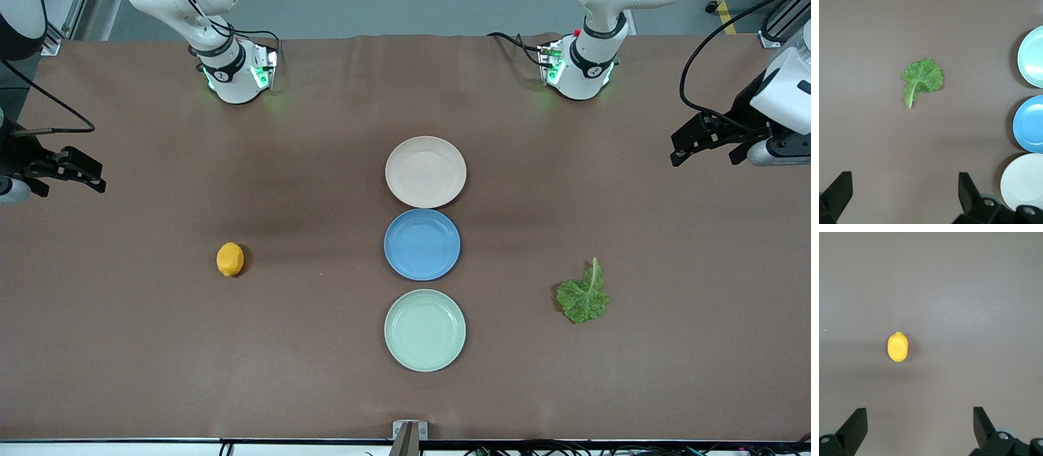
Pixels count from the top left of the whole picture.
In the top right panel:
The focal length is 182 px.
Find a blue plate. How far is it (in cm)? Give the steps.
Location: (1040, 124)
Edges: (1038, 95), (1038, 152)
Size in pixels = 152 - 95 = 57 px
Physical size ≈ 19.4 cm
Depth = focal length · physical size / size in pixels = 182 · 19.4 / 57 = 61.9 cm
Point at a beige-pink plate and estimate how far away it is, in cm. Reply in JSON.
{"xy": [1029, 182], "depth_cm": 63.7}
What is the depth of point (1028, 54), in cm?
58.8
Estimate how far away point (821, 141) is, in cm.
62.5
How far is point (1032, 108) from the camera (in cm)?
60.6
